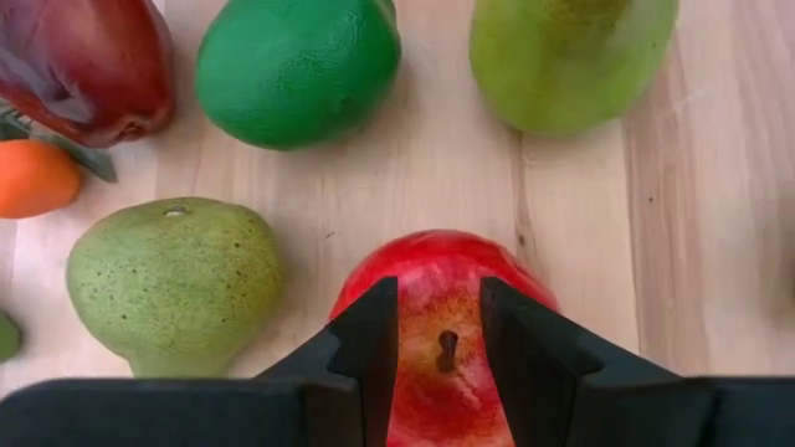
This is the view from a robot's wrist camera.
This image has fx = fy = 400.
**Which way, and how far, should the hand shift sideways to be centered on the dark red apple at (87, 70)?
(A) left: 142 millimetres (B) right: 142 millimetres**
A

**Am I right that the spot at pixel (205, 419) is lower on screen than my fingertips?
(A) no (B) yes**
B

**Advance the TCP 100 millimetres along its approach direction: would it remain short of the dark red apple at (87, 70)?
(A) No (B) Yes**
A

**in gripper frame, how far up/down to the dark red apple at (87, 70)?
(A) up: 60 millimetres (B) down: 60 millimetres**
A

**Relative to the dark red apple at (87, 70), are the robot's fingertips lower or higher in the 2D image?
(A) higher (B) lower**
B

